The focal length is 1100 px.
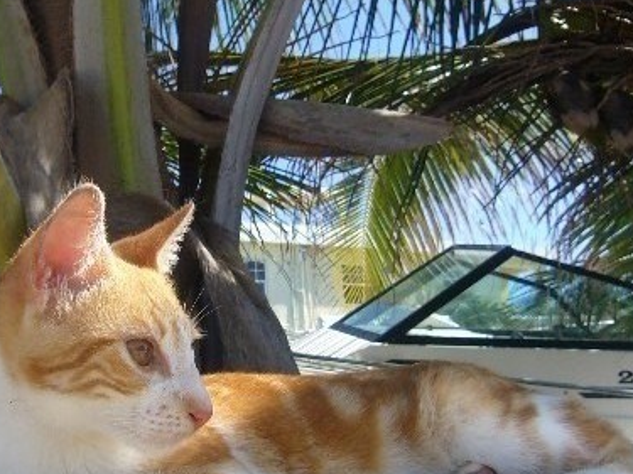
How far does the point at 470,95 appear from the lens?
17.1 feet

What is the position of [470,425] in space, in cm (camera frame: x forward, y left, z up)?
(247, -34, -42)

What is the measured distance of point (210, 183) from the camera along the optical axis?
400 centimetres

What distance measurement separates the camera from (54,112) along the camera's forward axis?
3233mm

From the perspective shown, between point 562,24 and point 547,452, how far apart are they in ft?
11.4

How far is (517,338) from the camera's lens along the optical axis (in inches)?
298

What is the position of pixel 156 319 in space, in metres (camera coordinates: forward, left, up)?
(1.97, 0.29, -0.15)

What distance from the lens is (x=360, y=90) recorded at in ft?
18.3

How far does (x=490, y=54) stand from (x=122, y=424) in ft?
12.6

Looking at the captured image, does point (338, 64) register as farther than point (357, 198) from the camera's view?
No

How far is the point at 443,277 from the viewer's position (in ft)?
26.2

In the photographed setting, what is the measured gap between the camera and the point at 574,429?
2.48 meters

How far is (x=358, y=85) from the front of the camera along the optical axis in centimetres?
556

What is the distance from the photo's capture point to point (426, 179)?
25.7 feet

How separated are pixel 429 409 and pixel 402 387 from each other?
90mm

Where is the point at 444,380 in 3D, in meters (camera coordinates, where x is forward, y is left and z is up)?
(2.53, -0.29, -0.33)

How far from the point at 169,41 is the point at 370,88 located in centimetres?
105

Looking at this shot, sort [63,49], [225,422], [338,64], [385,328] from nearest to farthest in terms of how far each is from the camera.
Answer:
[225,422] < [63,49] < [338,64] < [385,328]

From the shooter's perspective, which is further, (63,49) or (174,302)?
(63,49)

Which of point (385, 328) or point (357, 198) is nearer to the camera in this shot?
point (385, 328)

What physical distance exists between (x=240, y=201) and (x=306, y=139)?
306mm

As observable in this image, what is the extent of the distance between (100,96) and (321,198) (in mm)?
2978

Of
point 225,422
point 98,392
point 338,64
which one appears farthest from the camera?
point 338,64
